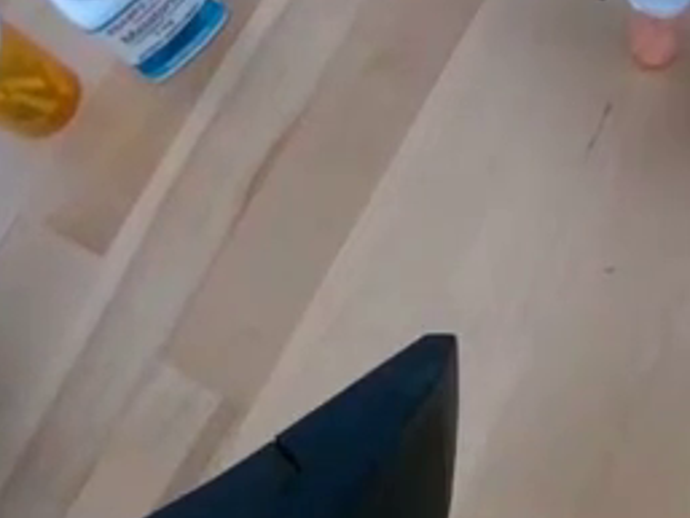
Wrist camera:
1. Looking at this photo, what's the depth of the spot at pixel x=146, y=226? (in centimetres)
~41.2 cm
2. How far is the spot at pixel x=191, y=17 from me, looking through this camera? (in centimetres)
~40.1 cm
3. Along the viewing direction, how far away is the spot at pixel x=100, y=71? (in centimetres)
~43.4 cm
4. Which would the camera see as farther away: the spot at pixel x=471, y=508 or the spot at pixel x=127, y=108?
The spot at pixel x=127, y=108
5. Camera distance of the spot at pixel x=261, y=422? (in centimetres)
~38.0 cm
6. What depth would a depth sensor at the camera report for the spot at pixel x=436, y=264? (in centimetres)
~37.1 cm
